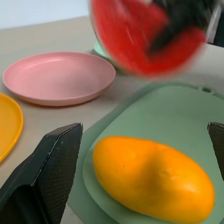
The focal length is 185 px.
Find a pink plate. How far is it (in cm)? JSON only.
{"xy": [58, 77], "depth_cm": 35.0}
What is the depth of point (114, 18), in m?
0.209
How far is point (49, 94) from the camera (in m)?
0.301
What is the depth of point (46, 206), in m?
0.061
